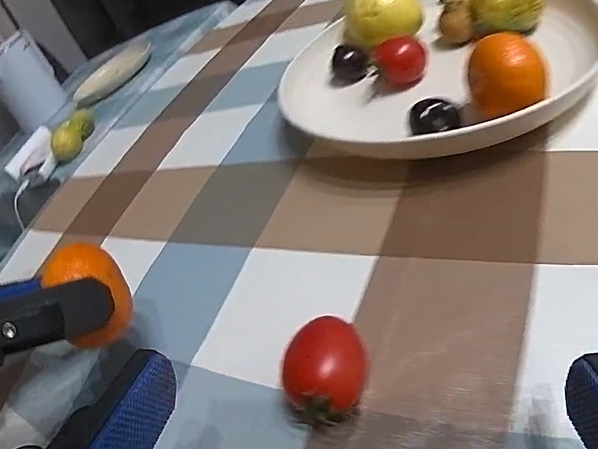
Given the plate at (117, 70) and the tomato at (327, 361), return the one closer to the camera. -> tomato
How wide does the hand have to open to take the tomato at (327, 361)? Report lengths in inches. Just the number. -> 1.1
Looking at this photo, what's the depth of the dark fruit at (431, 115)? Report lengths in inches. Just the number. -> 8.5
